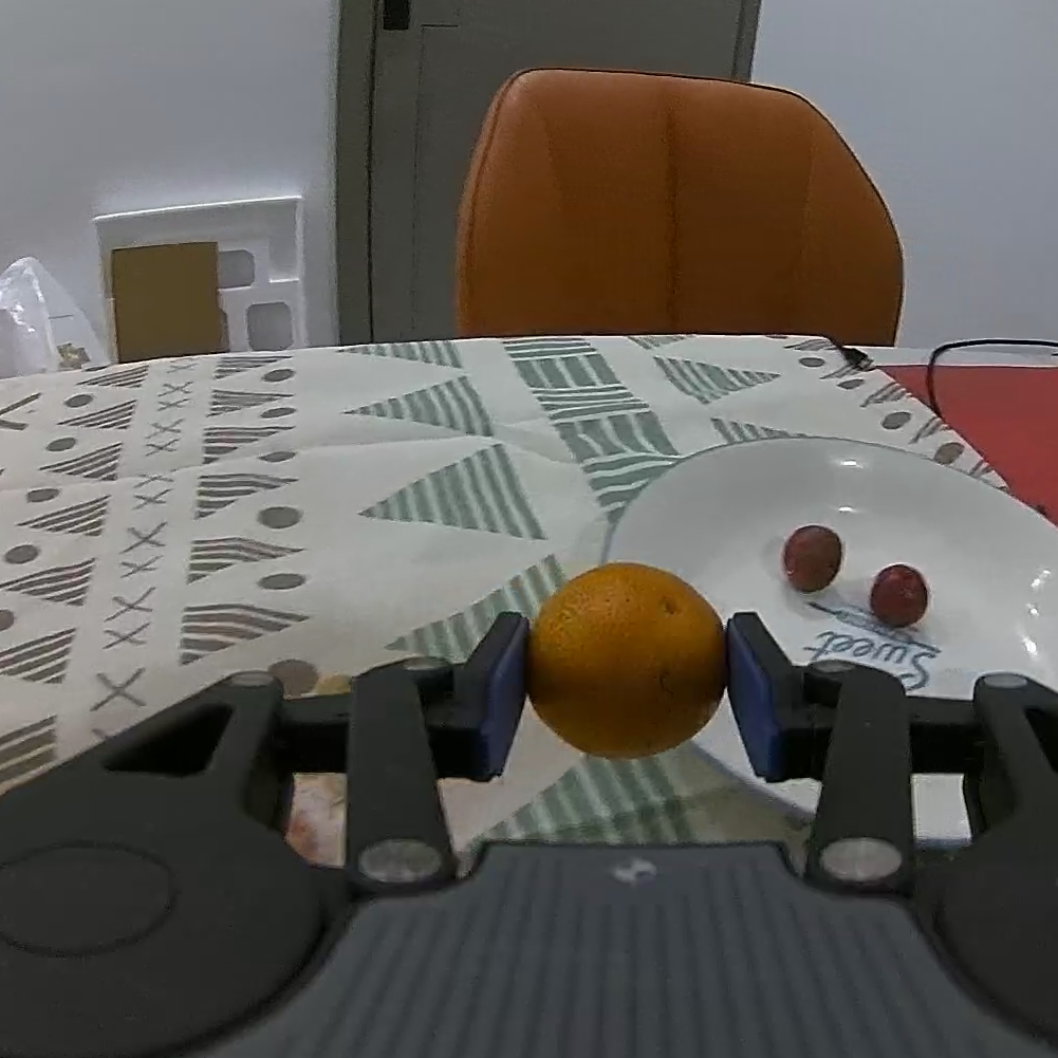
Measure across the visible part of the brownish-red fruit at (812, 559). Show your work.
Physical span ≈ 2.6 cm
Endpoints: (812, 524), (812, 592)
Span in pixels = 592 - 524 = 68 px
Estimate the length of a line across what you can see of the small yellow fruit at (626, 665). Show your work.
Physical span ≈ 3.3 cm
Endpoints: (626, 563), (626, 757)
Span in pixels = 757 - 563 = 194 px
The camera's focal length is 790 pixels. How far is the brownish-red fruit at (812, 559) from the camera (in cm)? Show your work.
Distance = focal length * physical span / span in pixels = 790 * 2.6 / 68 = 30.2 cm
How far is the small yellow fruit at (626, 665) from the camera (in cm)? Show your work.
Distance = focal length * physical span / span in pixels = 790 * 3.3 / 194 = 13.4 cm
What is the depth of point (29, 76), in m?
1.07
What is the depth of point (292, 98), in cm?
131.4
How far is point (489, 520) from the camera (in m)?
0.32
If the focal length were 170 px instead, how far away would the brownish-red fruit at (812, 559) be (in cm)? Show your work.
Distance = focal length * physical span / span in pixels = 170 * 2.6 / 68 = 6.5 cm
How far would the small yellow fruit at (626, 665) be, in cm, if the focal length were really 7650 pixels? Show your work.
Distance = focal length * physical span / span in pixels = 7650 * 3.3 / 194 = 130.1 cm
